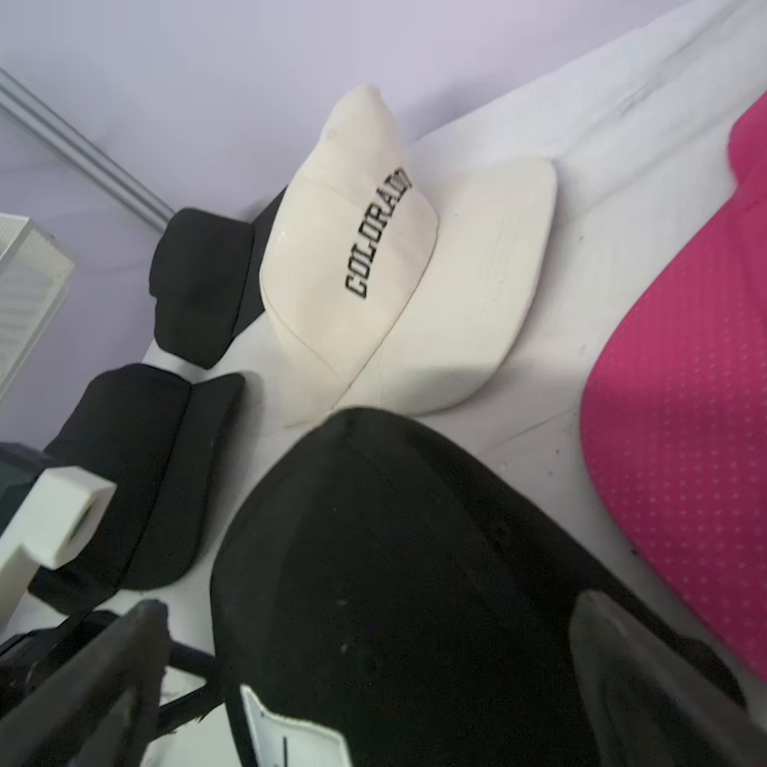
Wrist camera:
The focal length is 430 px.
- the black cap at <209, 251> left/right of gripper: left
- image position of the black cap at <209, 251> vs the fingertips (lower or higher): higher
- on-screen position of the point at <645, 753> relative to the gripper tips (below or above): below
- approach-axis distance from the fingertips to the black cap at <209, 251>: 16.0 in
